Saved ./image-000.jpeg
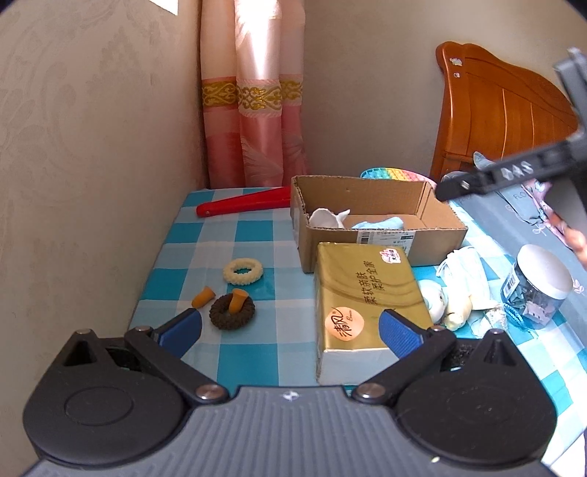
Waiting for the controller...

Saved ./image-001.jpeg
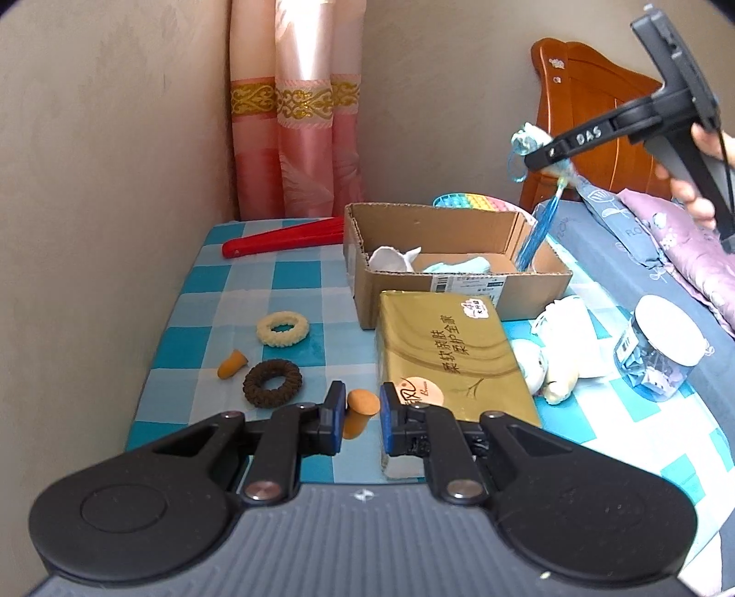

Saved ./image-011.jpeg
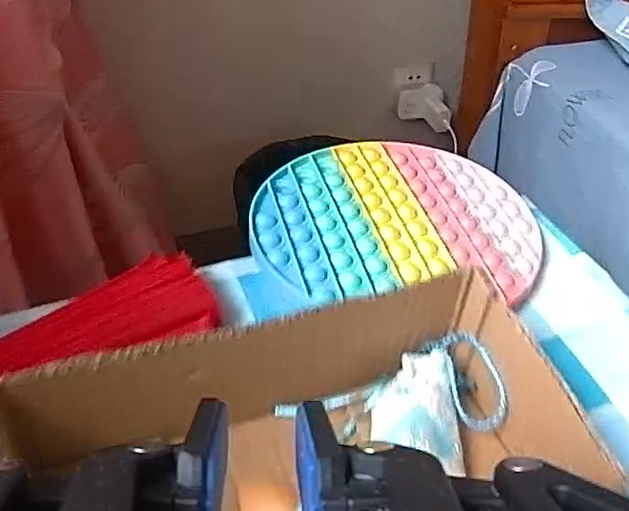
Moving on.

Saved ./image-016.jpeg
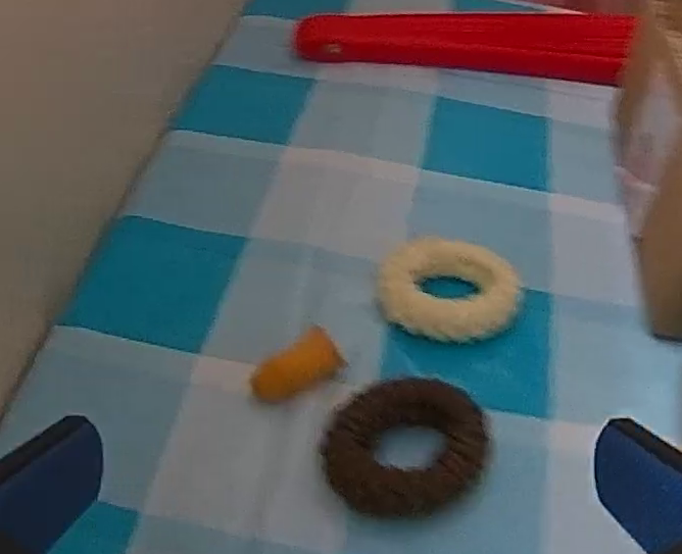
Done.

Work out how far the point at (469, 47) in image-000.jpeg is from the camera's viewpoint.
Roughly 79.3 centimeters.
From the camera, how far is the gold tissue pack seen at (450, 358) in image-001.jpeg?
Roughly 21.6 centimeters.
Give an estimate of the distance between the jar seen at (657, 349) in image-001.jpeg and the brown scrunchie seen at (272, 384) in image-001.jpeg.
Roughly 35.6 centimeters.
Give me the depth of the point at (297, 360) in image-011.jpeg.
Roughly 31.1 centimeters.
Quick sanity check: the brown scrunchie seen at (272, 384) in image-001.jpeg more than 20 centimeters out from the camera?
Yes.
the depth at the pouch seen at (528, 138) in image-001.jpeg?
Roughly 25.5 centimeters.
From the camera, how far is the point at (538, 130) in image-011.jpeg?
Roughly 97.4 centimeters.
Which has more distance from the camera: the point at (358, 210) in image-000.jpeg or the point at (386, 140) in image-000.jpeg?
The point at (386, 140) in image-000.jpeg.
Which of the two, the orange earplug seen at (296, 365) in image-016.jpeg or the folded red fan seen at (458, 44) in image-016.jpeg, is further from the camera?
The folded red fan.
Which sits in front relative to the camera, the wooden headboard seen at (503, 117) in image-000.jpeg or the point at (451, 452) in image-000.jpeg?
The point at (451, 452) in image-000.jpeg.
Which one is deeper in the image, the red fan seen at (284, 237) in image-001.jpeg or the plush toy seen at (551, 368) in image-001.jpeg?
The red fan.
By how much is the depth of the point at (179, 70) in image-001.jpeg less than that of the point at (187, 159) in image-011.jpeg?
85.4 centimeters.
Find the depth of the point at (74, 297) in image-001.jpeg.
Roughly 16.2 centimeters.
